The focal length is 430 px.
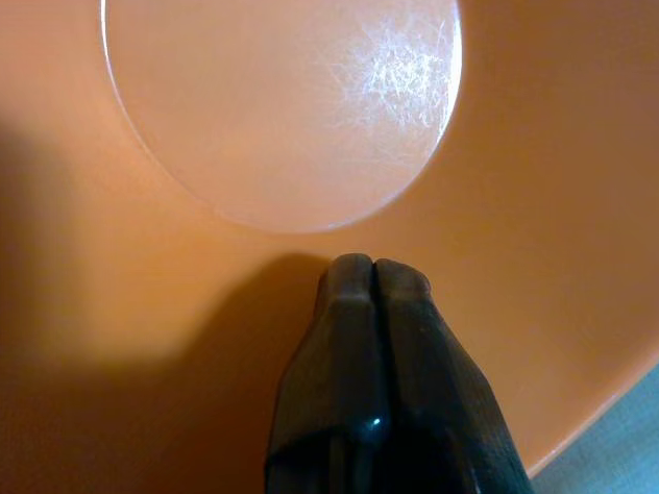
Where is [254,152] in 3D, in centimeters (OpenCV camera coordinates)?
(-1.8, -2.3, 10.4)

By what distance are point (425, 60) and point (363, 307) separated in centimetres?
7.8

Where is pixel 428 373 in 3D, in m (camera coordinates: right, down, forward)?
(0.014, 0.018, 0.060)

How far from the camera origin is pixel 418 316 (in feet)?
0.224

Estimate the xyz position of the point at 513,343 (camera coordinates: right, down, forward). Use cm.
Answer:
(4.3, 2.3, 9.7)

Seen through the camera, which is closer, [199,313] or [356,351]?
[356,351]

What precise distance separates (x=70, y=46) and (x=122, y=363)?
0.068 metres

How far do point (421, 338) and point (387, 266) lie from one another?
0.077 ft

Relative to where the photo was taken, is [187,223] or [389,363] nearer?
[389,363]

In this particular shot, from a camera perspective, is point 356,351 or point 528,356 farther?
point 528,356

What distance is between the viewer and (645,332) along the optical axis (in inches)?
3.59

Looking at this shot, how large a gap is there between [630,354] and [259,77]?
0.105m

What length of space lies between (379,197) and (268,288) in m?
0.039

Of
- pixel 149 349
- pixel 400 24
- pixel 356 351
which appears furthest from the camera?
pixel 400 24

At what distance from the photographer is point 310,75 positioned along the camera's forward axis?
0.105 meters

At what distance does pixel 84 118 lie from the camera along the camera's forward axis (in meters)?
0.091

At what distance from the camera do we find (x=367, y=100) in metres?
0.111

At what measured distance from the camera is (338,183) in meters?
0.110

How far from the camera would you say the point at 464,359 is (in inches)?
2.59

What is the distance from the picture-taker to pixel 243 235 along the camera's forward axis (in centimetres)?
10.6

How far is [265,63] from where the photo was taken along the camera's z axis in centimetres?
10.1

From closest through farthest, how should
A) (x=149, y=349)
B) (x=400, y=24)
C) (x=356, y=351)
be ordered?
(x=356, y=351)
(x=149, y=349)
(x=400, y=24)
